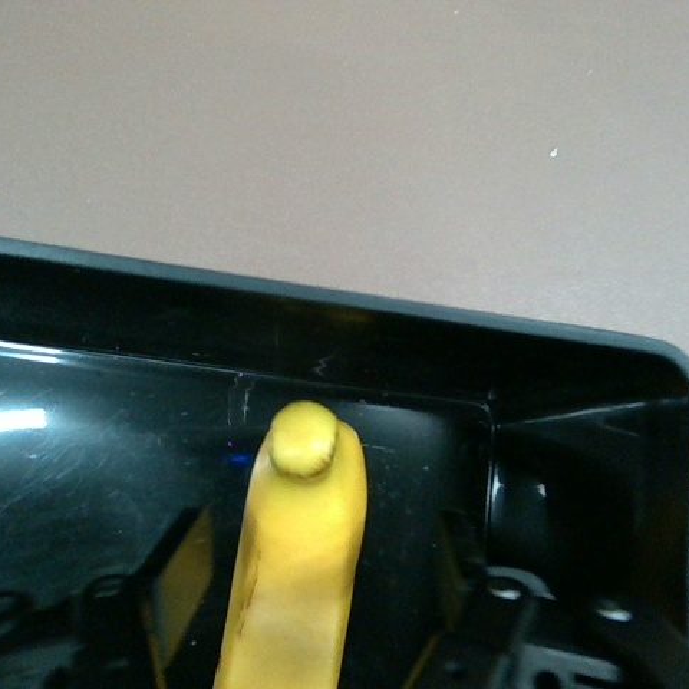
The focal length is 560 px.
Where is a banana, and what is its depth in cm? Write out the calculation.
Pixel: (303, 546)
Endpoints: (240, 541), (357, 561)
Size in pixels = √((357 − 240)² + (561 − 541)²) = 119 px
Physical size ≈ 3.4 cm
Depth = focal length × physical size ÷ size in pixels = 560 × 3.4 ÷ 119 = 16.0 cm
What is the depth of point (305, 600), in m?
0.15
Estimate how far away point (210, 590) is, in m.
0.20
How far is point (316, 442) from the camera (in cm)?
13.0
